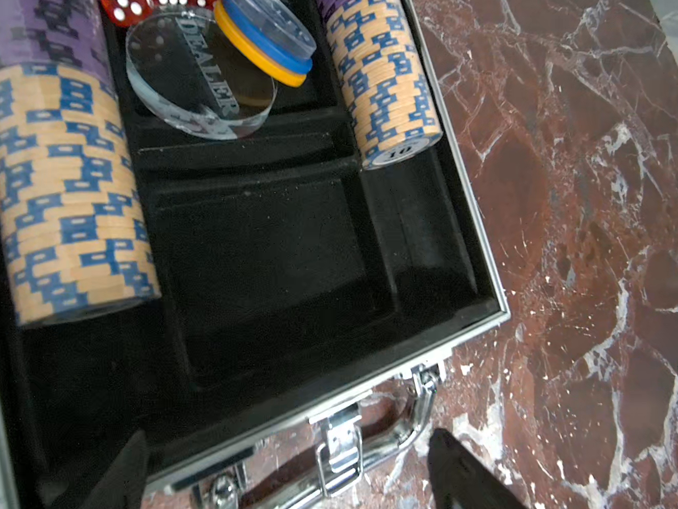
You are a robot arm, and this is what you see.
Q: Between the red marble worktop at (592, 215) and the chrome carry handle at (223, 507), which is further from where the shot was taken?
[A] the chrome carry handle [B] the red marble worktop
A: B
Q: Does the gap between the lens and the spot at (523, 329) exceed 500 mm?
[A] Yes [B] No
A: B
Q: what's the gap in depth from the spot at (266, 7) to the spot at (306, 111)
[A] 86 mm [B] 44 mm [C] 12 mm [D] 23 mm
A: D
